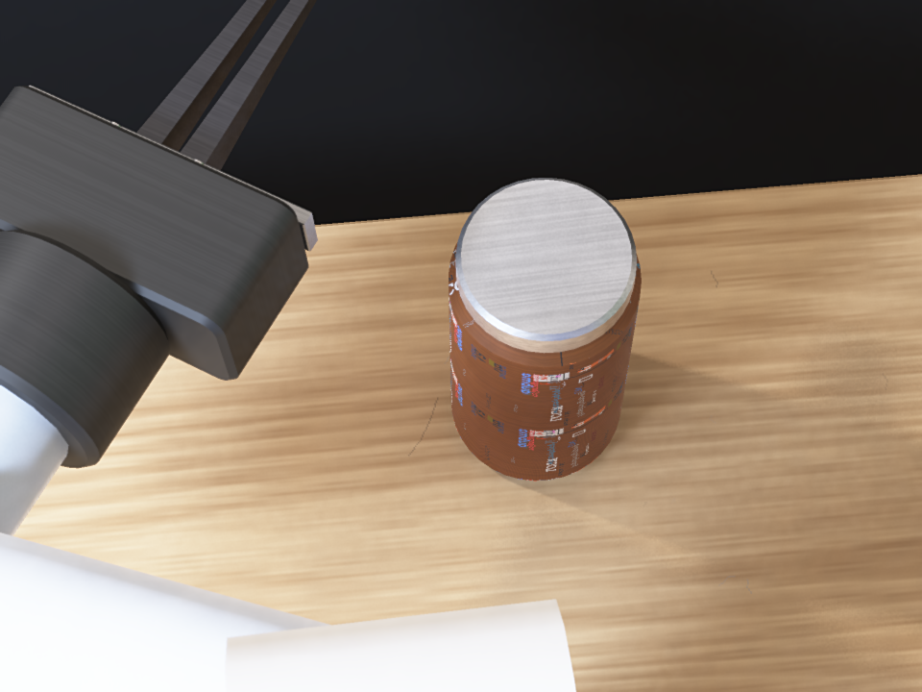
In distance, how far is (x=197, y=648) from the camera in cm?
54.2

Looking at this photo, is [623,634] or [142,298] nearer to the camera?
[142,298]

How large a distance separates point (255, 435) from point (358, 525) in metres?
0.06

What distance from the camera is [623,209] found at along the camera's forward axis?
1032mm

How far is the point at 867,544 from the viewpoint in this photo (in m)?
0.97

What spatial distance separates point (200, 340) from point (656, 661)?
0.946 feet

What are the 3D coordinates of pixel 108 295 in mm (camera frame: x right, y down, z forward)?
(-116, -17, 741)

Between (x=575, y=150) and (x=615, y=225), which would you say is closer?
(x=615, y=225)

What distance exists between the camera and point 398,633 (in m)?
0.50

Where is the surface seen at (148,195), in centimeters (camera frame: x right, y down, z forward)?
(-10.6, -5.1, 76.4)

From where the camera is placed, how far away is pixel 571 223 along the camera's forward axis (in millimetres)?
859

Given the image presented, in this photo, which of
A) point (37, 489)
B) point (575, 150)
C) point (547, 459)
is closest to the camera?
point (37, 489)

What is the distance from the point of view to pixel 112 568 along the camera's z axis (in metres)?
0.61

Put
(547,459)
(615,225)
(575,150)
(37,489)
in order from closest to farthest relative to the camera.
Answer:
(37,489) < (615,225) < (547,459) < (575,150)

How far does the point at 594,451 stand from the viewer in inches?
38.01

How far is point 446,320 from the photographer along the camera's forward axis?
3.315 ft

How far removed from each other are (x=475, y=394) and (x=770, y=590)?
15.9 centimetres

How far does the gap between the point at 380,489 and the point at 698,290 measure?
0.17m

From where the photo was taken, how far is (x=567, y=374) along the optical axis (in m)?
0.87

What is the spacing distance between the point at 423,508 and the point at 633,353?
11.8 cm

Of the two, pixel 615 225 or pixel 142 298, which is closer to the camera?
pixel 142 298

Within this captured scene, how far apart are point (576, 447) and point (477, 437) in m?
0.04

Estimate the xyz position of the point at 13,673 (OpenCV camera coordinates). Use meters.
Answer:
(-0.119, 0.087, 0.600)
